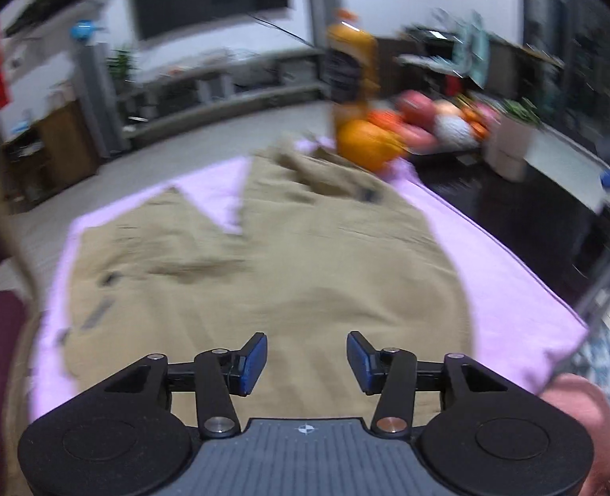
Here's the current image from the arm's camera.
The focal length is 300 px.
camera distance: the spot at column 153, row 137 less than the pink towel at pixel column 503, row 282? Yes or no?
No
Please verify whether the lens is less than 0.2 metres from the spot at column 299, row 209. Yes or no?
No
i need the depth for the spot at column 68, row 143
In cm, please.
153.5 centimetres
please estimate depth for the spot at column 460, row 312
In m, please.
0.282 metres
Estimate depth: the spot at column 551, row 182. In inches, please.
19.4 inches
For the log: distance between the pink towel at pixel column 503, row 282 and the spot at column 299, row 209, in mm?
299 millimetres
